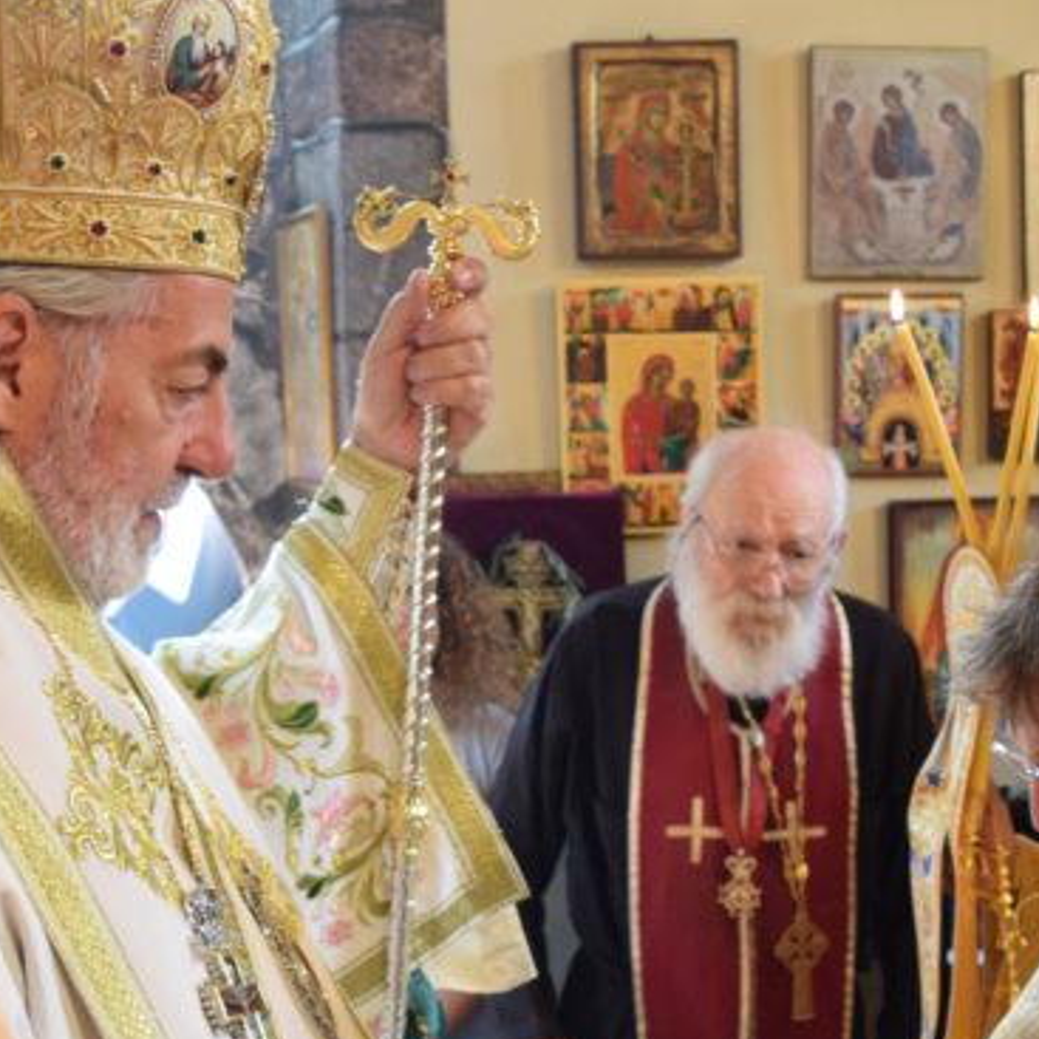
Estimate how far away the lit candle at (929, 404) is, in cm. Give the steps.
Edge pixels: (889, 292), (977, 549)
Real size ≈ 34.0 cm
Size in the image = sqrt((977 - 889)^2 + (549 - 292)^2) = 272 px
Focal length ≈ 2150 px
Distance from the camera = focal length * real size / size in the image = 2150 * 34.0 / 272 = 268.8 cm
